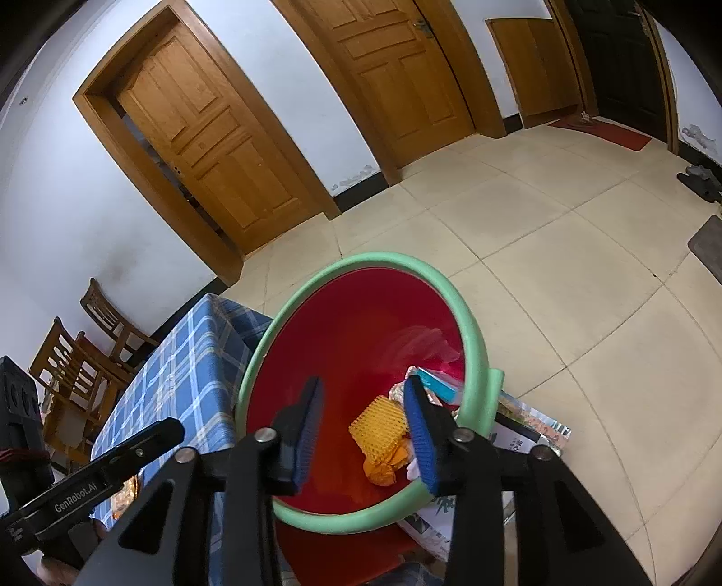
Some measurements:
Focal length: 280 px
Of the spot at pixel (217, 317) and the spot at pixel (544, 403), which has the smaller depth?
spot at pixel (217, 317)
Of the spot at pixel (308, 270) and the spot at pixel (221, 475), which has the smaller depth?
spot at pixel (221, 475)
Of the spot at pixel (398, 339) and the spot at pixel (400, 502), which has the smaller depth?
spot at pixel (400, 502)
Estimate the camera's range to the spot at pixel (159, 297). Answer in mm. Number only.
1788
